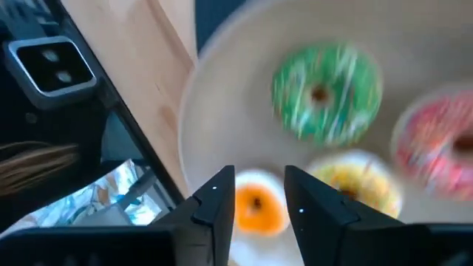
If the pink donut at pixel 432,137 is dragged toward the green donut at pixel 327,84, which side of the pink donut at pixel 432,137 leads, right or left?
left
To get the pink donut at pixel 432,137 sliding toward the green donut at pixel 327,84, which side of it do I hit, left or right, camera view?
right
